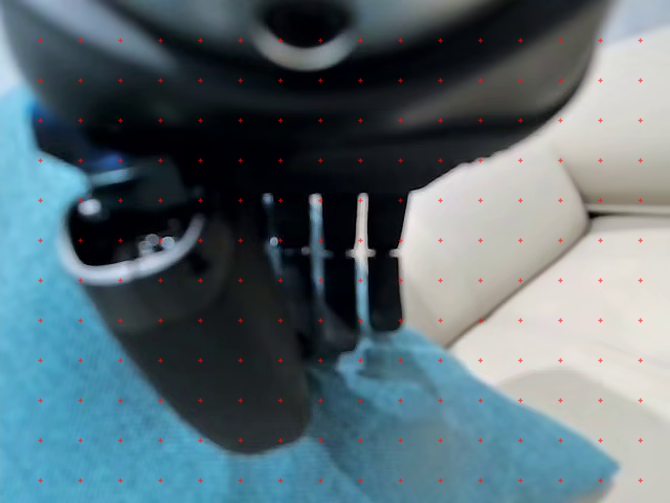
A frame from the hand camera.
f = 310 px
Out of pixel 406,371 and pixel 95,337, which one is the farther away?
pixel 406,371

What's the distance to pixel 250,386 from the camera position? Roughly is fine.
approximately 71 millimetres

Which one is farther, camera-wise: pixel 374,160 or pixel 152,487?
pixel 152,487

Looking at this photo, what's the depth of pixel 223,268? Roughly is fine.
approximately 57 millimetres

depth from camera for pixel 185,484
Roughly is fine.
approximately 92 millimetres

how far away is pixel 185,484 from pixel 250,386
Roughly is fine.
approximately 49 millimetres

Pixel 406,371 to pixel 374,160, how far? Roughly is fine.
approximately 87 millimetres

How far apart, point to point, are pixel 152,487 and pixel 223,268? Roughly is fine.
approximately 79 millimetres

